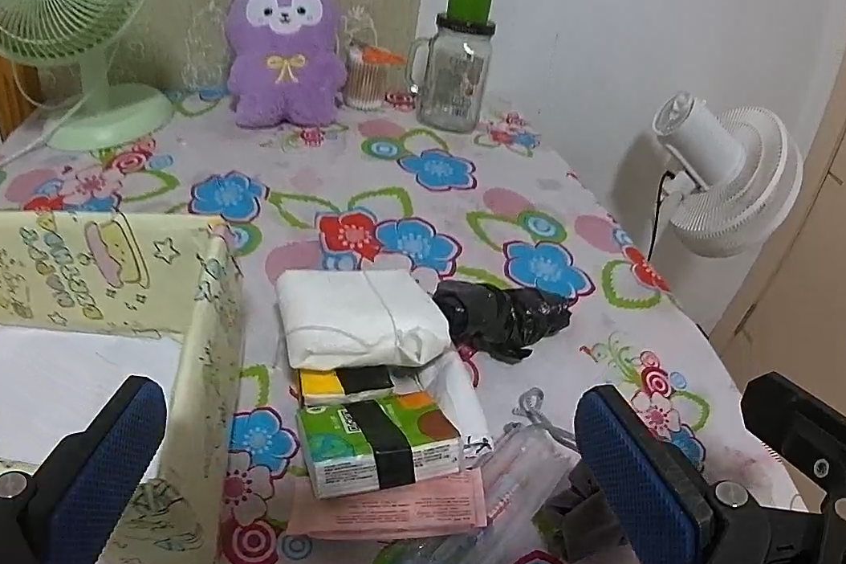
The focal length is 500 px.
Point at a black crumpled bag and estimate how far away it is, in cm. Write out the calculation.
Pixel: (503, 312)
Endpoints: (499, 360), (505, 289)
Size in pixels = sqrt((505 - 499)^2 + (360 - 289)^2) = 71 px
Physical size: about 4.7 cm
Depth = focal length * physical size / size in pixels = 500 * 4.7 / 71 = 33.1 cm
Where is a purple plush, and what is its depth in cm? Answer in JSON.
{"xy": [285, 55], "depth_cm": 53.1}
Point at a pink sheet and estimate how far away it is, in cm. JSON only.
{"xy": [386, 511], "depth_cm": 20.4}
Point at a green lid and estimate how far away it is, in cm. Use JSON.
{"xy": [470, 2], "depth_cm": 51.5}
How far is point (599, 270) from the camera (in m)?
0.405
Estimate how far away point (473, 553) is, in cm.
19.4
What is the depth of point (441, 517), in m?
0.199
